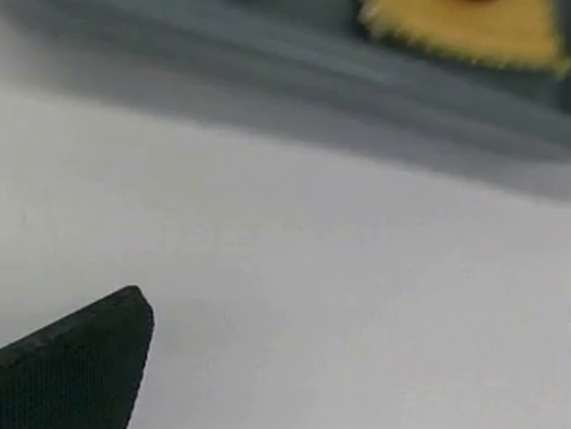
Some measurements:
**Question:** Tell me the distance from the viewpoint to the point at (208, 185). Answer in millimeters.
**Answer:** 439

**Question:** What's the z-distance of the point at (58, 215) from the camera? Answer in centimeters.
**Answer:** 39.3

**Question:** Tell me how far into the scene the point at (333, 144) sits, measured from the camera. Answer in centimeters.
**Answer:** 48.9

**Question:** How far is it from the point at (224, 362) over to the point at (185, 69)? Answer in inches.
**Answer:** 6.8

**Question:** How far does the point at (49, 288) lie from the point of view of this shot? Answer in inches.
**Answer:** 15.3

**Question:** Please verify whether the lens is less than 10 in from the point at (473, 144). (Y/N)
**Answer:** N.

